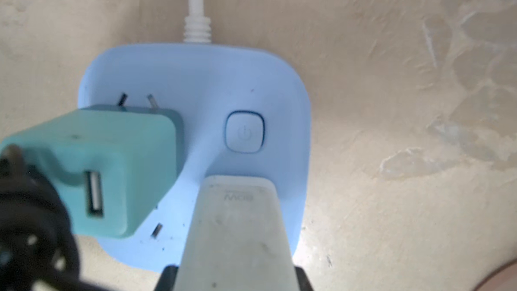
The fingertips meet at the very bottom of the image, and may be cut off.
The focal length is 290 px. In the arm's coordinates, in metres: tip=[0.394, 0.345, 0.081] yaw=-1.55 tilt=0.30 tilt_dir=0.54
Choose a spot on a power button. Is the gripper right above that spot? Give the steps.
Power button: pixel (244, 133)
Going straight down, the gripper lands at: (228, 290)
Gap right in the picture: about 0.002 m
Gap up in the picture: about 0.041 m
Picture right, in the arm's axes = (cos(yaw), sin(yaw)) = (cos(-1.55), sin(-1.55)) = (0.021, -1.000)
Picture up, in the arm's axes = (-sin(yaw), cos(yaw)) = (1.000, 0.021)
Move = gap right * picture right + gap up * picture up = 0.002 * (0.021, -1.000) + 0.041 * (1.000, 0.021) = (0.041, -0.001) m
New position = tip + move = (0.394, 0.345) + (0.041, -0.001) = (0.435, 0.344) m
Distance to move = sqrt(0.041^2 + (-0.001)^2) = 0.041 m
Lined up (within 0.02 m)? 0.041 >= 0.02, so no
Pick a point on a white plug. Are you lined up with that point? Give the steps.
White plug: pixel (234, 262)
Going straight down, the gripper lands at: (228, 290)
Gap right in the picture: about 0.003 m
Gap up in the picture: about 0.019 m
Picture right, in the arm's axes = (cos(yaw), sin(yaw)) = (cos(-1.55), sin(-1.55)) = (0.021, -1.000)
Picture up, in the arm's axes = (-sin(yaw), cos(yaw)) = (1.000, 0.021)
Move = gap right * picture right + gap up * picture up = 0.003 * (0.021, -1.000) + 0.019 * (1.000, 0.021) = (0.019, -0.003) m
New position = tip + move = (0.394, 0.345) + (0.019, -0.003) = (0.413, 0.342) m
Distance to move = sqrt(0.019^2 + (-0.003)^2) = 0.019 m
Lined up (within 0.02 m)? 0.019 < 0.02, so yes
